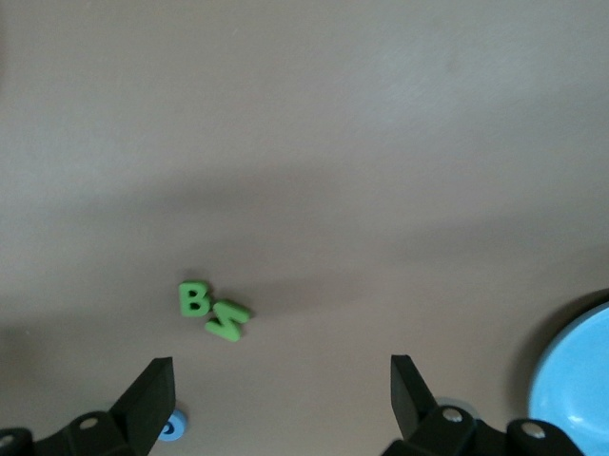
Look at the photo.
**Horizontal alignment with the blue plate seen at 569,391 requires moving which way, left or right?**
right

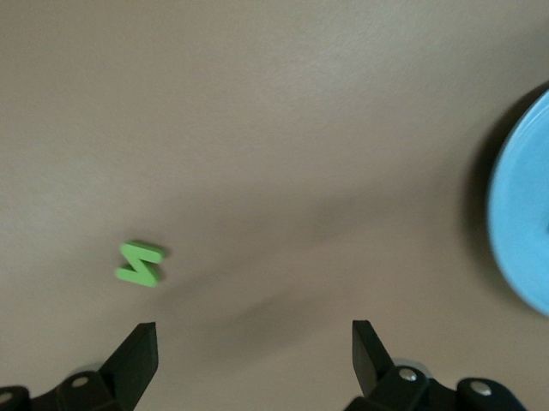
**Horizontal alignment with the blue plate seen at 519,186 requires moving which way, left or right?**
right

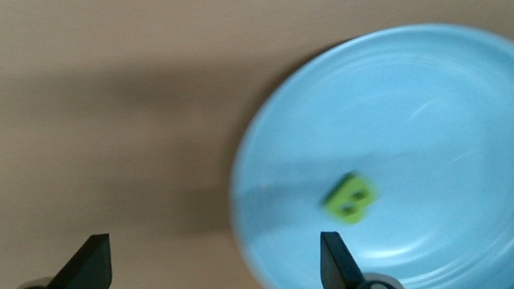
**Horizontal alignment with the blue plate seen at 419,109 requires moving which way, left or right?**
right

